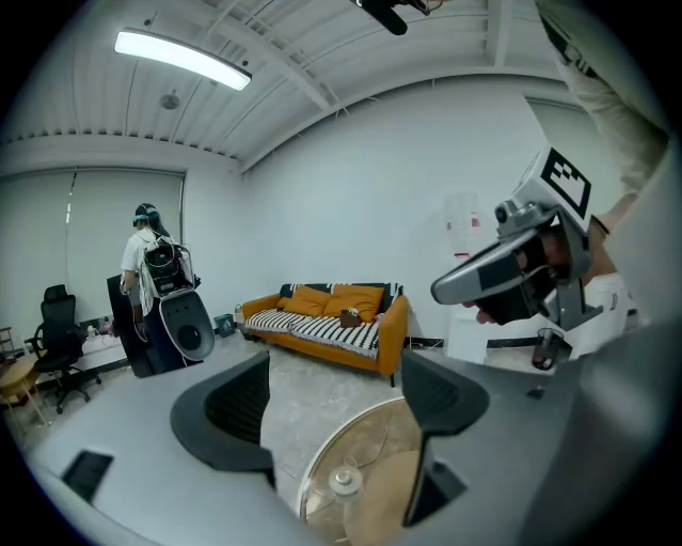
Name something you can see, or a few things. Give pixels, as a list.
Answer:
- person (132,258)
- container (344,482)

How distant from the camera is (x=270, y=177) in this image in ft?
7.536

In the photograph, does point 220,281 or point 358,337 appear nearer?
point 358,337

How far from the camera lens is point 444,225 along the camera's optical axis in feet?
3.737

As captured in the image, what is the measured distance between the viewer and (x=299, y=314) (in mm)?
1726

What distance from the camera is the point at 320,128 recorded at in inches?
68.82

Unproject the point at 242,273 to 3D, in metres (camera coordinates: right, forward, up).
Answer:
(-1.772, 2.649, 0.002)

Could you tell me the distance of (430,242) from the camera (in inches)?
53.76

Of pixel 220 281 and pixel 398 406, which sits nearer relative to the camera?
pixel 398 406

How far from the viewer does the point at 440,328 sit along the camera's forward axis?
4.608 feet

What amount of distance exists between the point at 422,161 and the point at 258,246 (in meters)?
2.650

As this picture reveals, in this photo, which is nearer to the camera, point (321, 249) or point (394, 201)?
point (394, 201)

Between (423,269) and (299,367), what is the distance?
1506mm

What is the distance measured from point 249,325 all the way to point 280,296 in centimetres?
61.7

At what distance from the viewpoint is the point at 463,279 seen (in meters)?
0.133

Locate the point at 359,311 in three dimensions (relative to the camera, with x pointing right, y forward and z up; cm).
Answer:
(16.4, 142.8, -34.8)

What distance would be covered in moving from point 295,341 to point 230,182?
117.12 inches

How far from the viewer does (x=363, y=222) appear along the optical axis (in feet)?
5.451
